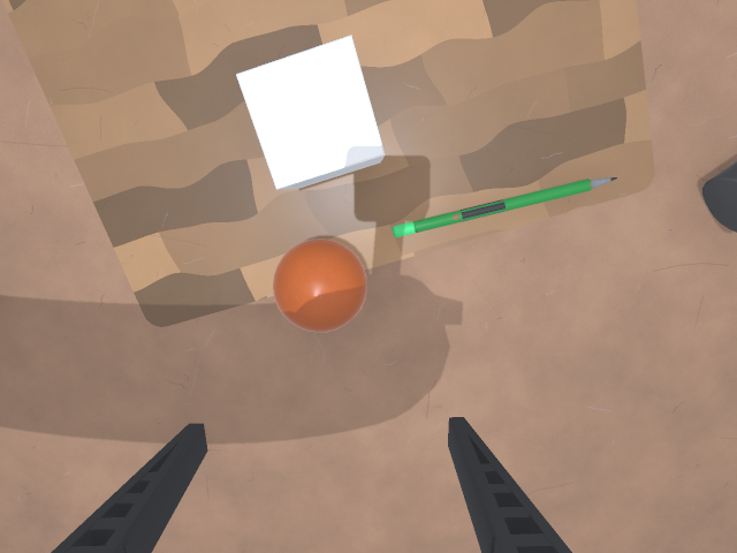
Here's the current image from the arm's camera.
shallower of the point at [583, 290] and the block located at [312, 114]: The block located at [312, 114].
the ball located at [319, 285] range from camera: 202 millimetres.
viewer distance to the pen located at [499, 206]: 241 millimetres.
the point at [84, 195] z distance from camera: 245 millimetres.
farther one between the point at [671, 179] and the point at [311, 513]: The point at [311, 513].
